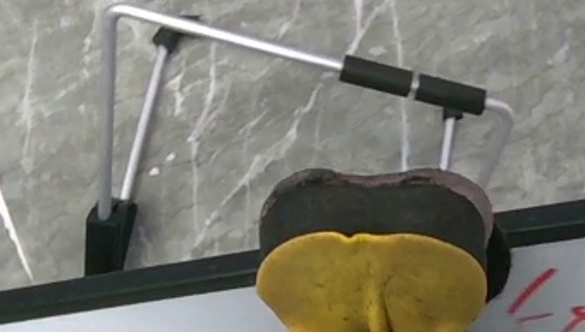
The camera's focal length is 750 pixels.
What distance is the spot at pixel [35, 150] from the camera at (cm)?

38.5 centimetres

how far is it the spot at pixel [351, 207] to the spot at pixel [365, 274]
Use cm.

1.1 centimetres

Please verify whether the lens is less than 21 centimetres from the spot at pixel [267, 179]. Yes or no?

no

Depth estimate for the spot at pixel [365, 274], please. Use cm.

11.5 centimetres

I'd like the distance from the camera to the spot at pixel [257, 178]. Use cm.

38.6 centimetres

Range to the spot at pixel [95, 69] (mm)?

398 millimetres

